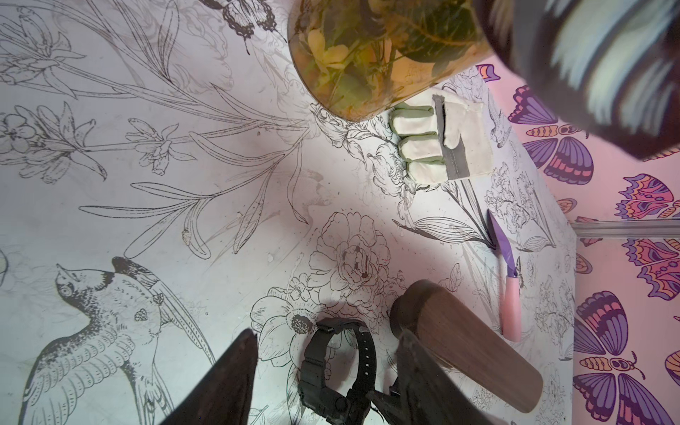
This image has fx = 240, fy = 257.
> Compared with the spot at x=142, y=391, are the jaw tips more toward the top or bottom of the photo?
The jaw tips are nearer the top of the photo than the spot at x=142, y=391.
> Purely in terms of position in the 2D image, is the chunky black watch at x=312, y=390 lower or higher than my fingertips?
In the 2D image, the chunky black watch at x=312, y=390 appears lower than the fingertips.
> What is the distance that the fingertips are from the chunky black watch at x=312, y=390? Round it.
I'd put it at 3 cm.
